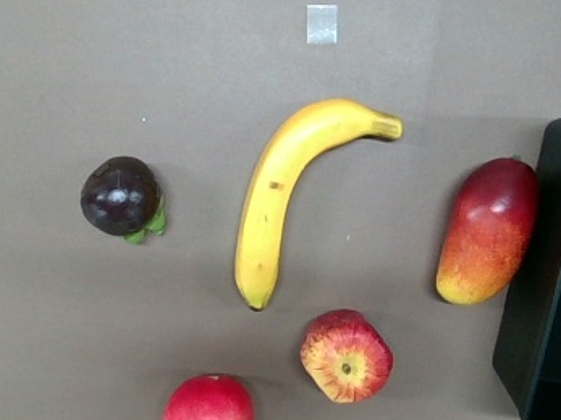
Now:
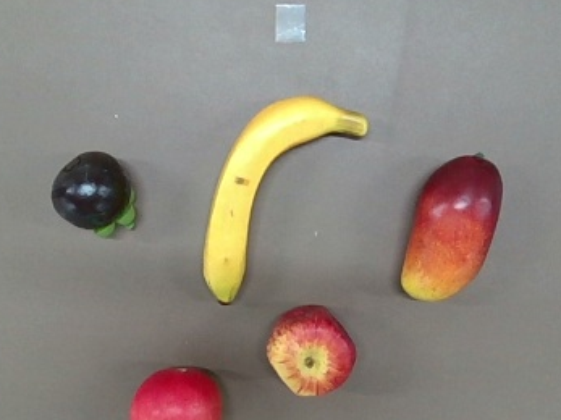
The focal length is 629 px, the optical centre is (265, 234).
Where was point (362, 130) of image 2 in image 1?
[397, 132]
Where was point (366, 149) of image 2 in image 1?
[399, 151]
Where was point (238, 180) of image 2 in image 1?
[272, 184]
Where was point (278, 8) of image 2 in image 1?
[309, 9]
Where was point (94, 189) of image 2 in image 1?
[126, 196]
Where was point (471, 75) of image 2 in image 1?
[505, 75]
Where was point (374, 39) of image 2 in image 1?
[407, 40]
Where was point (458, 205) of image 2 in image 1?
[496, 209]
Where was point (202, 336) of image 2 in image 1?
[233, 343]
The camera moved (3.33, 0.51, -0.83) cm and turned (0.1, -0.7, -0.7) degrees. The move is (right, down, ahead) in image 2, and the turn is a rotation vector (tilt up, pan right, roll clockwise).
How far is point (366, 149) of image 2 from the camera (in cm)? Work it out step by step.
Match in image 1: (399, 151)
Lens distortion: small
Without the rotation = (399, 151) rotated by (-0.1, 0.7, 0.7) degrees = (408, 154)
Disparity in x = 408 - 366 = 42 px
Pixels from centre = 408 - 265 = 143 px
Depth = (focal length · move right - pixels from centre · move ahead) / disparity = (629 · 3.33 - 143 · (-0.83)) / 42 = (2094.57 - (-118.69)) / 42 = 2213.26 / 42 = 52.7 cm
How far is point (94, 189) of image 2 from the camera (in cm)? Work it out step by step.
Match in image 1: (126, 196)
Lens distortion: small
Without the rotation = (126, 196) rotated by (-0.1, 0.7, 0.7) degrees = (135, 196)
Disparity in x = 135 - 94 = 41 px
Pixels from centre = 135 - 265 = -130 px
Depth = (focal length · move right - pixels from centre · move ahead) / disparity = (629 · 3.33 - (-130) · (-0.83)) / 41 = (2094.57 - 107.9) / 41 = 1986.67 / 41 = 48.5 cm
